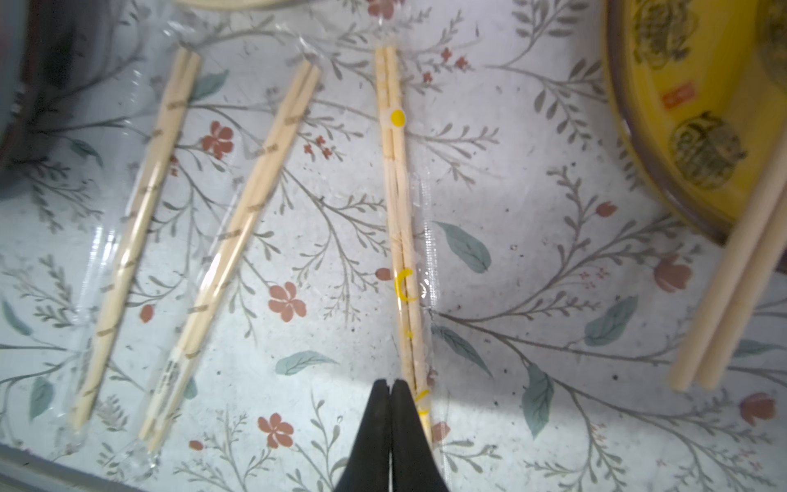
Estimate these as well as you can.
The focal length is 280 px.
can u tell if the yellow plate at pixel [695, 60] is left or right of gripper
Tell me briefly. Right, judging by the image.
wrist camera vertical offset from the tool axis to the yellow plate
Tell me briefly. Approximately 97 millimetres up.
